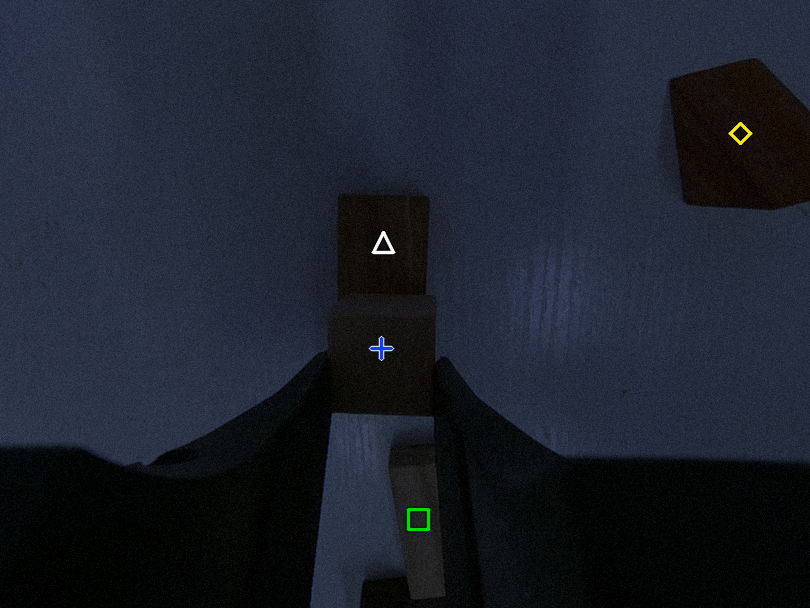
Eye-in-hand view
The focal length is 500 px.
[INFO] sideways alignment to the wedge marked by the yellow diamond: right: 10cm
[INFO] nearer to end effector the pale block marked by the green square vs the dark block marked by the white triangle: the dark block
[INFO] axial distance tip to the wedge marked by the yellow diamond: 5cm
